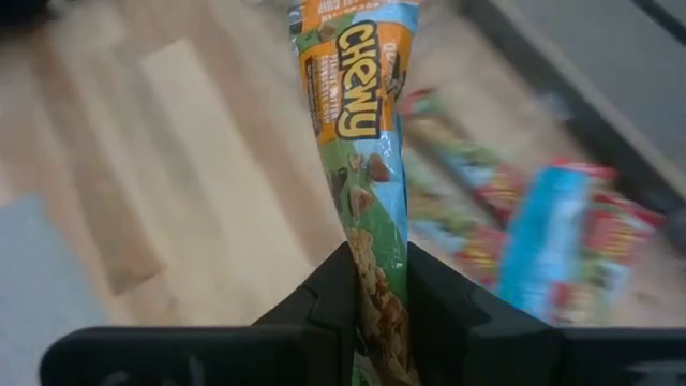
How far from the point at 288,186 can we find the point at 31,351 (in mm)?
202

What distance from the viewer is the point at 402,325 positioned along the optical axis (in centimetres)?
8.4

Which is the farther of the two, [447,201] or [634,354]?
[447,201]

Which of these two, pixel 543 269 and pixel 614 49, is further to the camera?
pixel 614 49

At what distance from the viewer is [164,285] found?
0.793 feet

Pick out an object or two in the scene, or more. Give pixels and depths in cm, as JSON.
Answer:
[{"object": "orange-and-green wrapped granola bar", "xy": [359, 119], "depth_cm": 8.4}]

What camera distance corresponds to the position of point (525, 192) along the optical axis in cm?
24.2

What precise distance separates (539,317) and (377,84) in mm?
184

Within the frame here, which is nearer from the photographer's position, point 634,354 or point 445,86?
point 634,354

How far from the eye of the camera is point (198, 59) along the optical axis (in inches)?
11.80

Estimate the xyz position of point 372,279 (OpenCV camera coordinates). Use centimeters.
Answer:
(0.7, 2.0, 8.3)

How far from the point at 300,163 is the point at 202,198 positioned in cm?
7.8

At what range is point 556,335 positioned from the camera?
0.121 ft

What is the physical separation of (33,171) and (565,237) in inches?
15.19

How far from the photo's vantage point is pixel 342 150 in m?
0.09

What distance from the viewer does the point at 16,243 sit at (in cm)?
25.2

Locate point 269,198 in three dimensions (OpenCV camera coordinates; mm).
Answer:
(-55, 3, 260)

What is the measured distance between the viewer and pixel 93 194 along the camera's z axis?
0.864 ft
